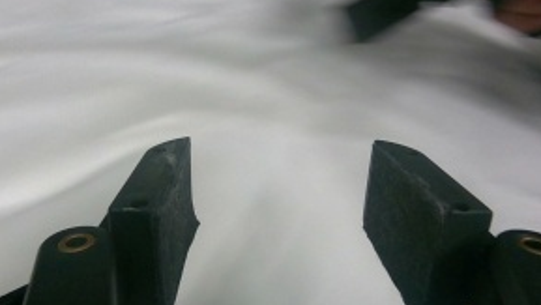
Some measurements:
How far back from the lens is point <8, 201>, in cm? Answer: Point <8, 201> sits about 17.0 cm away.
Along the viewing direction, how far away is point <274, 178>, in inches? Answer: It's 8.1 in away.
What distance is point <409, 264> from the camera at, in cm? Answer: It's about 8.2 cm away.
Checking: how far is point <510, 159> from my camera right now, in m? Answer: Approximately 0.248 m.
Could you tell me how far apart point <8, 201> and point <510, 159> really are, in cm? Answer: Around 26.8 cm.
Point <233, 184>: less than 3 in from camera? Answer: nope
